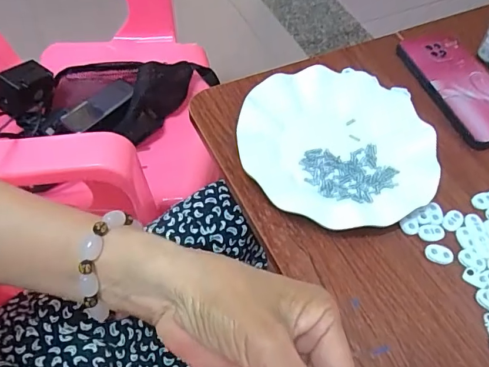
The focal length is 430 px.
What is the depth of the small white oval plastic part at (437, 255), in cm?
36.5
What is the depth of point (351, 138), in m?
0.40
